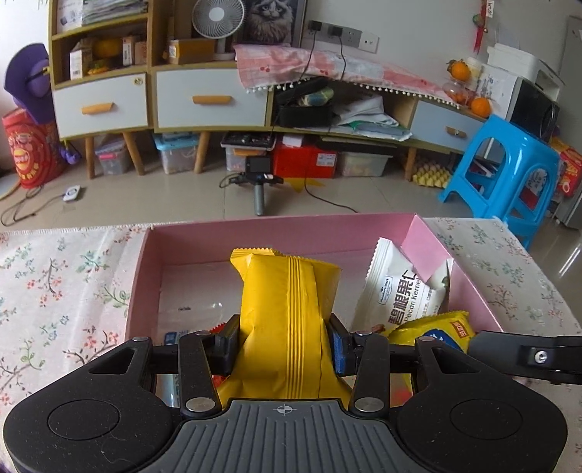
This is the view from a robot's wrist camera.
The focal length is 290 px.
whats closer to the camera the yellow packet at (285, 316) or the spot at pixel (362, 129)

The yellow packet at (285, 316)

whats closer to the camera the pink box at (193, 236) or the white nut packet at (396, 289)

The white nut packet

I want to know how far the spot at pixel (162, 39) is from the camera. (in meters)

0.714m

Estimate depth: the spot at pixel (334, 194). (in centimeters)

100.6cm

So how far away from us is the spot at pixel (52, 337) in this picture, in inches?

6.3in

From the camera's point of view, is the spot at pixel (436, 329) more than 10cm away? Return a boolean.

True

